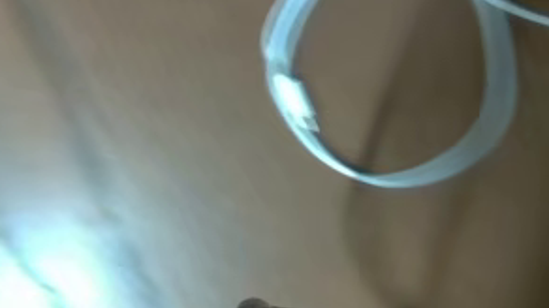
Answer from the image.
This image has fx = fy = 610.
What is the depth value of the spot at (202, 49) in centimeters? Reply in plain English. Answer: In this image, the depth of the spot at (202, 49) is roughly 27.4 cm.
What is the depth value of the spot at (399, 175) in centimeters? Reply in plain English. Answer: In this image, the depth of the spot at (399, 175) is roughly 28.0 cm.
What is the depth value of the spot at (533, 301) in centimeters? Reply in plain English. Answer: In this image, the depth of the spot at (533, 301) is roughly 28.4 cm.
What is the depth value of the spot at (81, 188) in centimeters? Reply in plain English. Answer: In this image, the depth of the spot at (81, 188) is roughly 27.1 cm.
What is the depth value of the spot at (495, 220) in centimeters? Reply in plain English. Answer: In this image, the depth of the spot at (495, 220) is roughly 28.3 cm.
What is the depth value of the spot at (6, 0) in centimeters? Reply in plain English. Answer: In this image, the depth of the spot at (6, 0) is roughly 26.8 cm.
